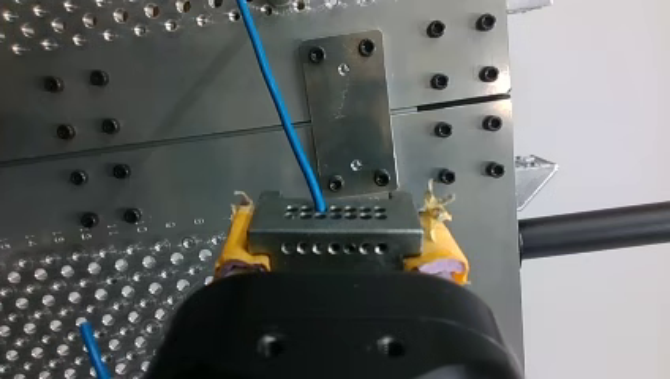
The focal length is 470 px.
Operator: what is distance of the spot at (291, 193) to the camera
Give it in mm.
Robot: 318 millimeters
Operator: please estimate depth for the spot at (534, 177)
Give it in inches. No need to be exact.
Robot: 13 inches
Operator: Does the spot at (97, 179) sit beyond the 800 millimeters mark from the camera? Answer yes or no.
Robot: no
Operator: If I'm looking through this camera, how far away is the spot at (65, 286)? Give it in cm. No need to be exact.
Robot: 34 centimeters
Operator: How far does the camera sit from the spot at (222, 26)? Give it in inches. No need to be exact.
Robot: 12 inches
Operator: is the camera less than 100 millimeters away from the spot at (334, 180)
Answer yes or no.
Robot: no
